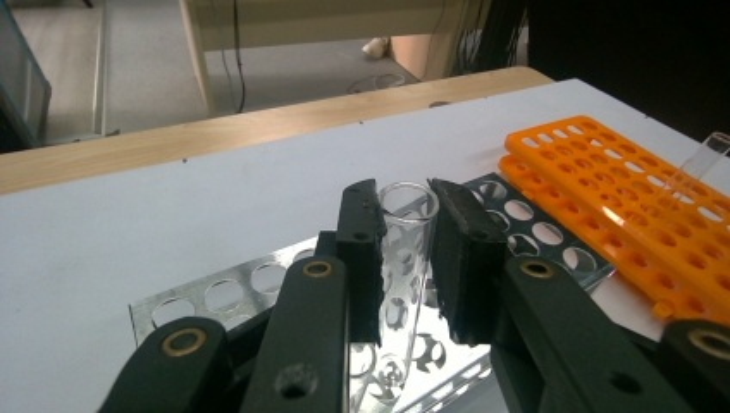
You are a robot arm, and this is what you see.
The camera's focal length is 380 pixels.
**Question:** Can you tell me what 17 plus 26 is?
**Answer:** 43

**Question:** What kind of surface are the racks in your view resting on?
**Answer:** They are resting on a white tabletop.

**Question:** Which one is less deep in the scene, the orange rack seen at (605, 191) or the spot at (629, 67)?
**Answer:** The orange rack seen at (605, 191)

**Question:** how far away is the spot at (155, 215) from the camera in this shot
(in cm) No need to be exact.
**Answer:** Around 31cm

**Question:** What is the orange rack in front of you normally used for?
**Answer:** It is normally used to hold test tubes upright.

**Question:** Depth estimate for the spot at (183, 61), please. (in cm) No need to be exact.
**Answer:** Around 210cm

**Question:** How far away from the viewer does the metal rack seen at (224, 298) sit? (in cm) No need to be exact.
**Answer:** Around 18cm

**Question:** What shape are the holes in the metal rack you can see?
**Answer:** Round

